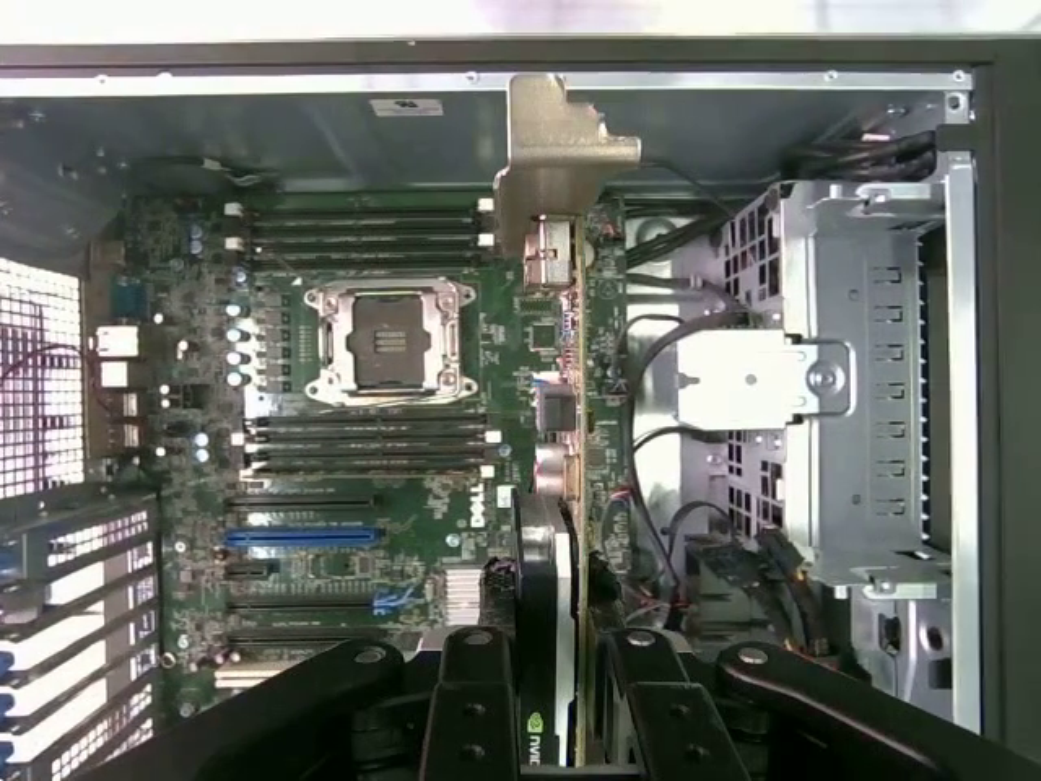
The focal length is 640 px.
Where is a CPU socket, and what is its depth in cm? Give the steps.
Location: (387, 332)
Endpoints: (320, 343), (460, 340)
Size in the image = √((460 - 320)² + (343 - 340)²) = 140 px
Physical size ≈ 8.4 cm
Depth = focal length × physical size / size in the image = 640 × 8.4 / 140 = 38.4 cm
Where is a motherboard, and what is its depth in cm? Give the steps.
Location: (366, 375)
Endpoints: (139, 460), (618, 426)
Size in the image = √((618 - 139)² + (460 - 426)²) = 480 px
Physical size ≈ 29.0 cm
Depth = focal length × physical size / size in the image = 640 × 29.0 / 480 = 38.7 cm
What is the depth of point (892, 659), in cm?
30.1
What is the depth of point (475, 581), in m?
0.383
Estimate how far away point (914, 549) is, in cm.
30.9
